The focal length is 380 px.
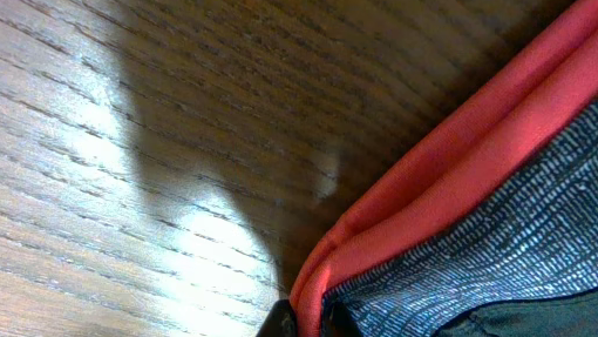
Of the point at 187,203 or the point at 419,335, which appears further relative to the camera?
the point at 419,335

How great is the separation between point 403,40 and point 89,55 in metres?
0.054

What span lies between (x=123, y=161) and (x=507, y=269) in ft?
0.291

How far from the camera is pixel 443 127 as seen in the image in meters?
0.075

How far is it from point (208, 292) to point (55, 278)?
35 mm

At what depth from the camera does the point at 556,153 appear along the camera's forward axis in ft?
0.245

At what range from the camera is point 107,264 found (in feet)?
0.289

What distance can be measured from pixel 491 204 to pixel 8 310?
0.378 feet

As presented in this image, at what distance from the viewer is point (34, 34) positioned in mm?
63

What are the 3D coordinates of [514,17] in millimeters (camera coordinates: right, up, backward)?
(39, 27, -68)

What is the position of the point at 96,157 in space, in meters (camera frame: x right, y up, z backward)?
(-0.039, 0.002, -0.075)

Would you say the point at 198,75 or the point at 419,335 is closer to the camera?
the point at 198,75

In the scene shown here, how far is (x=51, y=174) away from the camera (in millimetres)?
76

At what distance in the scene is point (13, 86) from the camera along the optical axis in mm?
67

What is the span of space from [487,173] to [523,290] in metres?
0.041

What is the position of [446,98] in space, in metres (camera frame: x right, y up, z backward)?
(0.029, 0.014, -0.075)

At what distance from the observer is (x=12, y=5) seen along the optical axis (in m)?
0.061

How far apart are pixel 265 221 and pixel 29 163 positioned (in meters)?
0.047

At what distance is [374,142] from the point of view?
0.078 metres

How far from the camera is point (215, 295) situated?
0.315ft
